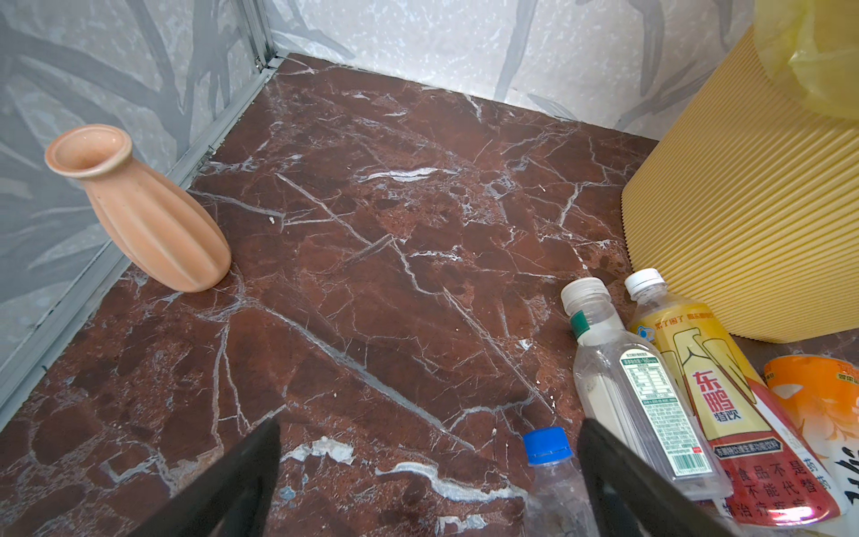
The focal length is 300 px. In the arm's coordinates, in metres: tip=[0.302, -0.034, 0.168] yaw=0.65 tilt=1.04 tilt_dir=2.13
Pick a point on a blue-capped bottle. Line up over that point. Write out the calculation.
Blue-capped bottle: at (545, 448)
Going straight down, the gripper lands at: (395, 460)
Error right in the picture ≈ 0.099 m
Error up in the picture ≈ 0.005 m
Picture right, in the arm's axes = (cos(yaw), sin(yaw)) = (cos(0.65), sin(0.65)) = (0.796, 0.605)
Picture up, in the arm's axes = (-sin(yaw), cos(yaw)) = (-0.605, 0.796)
Move = error right × picture right + error up × picture up = 0.099 × (0.796, 0.605) + 0.005 × (-0.605, 0.796) = (0.076, 0.064) m
New position = tip + move = (0.302, -0.034) + (0.076, 0.064) = (0.378, 0.030) m
Length of the move = √(0.076² + 0.064²) = 0.099 m
Lined up already (within 0.02 m)? 0.099 ≥ 0.02, so no
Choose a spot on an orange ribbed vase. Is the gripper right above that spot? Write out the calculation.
Orange ribbed vase: at (149, 218)
Going straight down, the gripper lands at: (395, 460)
Error right in the picture ≈ -0.171 m
Error up in the picture ≈ 0.125 m
Picture right, in the arm's axes = (cos(yaw), sin(yaw)) = (cos(0.65), sin(0.65)) = (0.796, 0.605)
Picture up, in the arm's axes = (-sin(yaw), cos(yaw)) = (-0.605, 0.796)
Move = error right × picture right + error up × picture up = -0.171 × (0.796, 0.605) + 0.125 × (-0.605, 0.796) = (-0.212, -0.004) m
New position = tip + move = (0.302, -0.034) + (-0.212, -0.004) = (0.090, -0.038) m
Length of the move = √((-0.212)² + (-0.004)²) = 0.212 m
Lined up (within 0.02 m)? 0.212 ≥ 0.02, so no
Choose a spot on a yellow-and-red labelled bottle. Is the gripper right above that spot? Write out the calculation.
Yellow-and-red labelled bottle: at (725, 408)
Going straight down, the gripper lands at: (395, 460)
Error right in the picture ≈ 0.233 m
Error up in the picture ≈ 0.026 m
Picture right, in the arm's axes = (cos(yaw), sin(yaw)) = (cos(0.65), sin(0.65)) = (0.796, 0.605)
Picture up, in the arm's axes = (-sin(yaw), cos(yaw)) = (-0.605, 0.796)
Move = error right × picture right + error up × picture up = 0.233 × (0.796, 0.605) + 0.026 × (-0.605, 0.796) = (0.170, 0.162) m
New position = tip + move = (0.302, -0.034) + (0.170, 0.162) = (0.472, 0.128) m
Length of the move = √(0.170² + 0.162²) = 0.235 m
Lined up (within 0.02 m)? 0.235 ≥ 0.02, so no
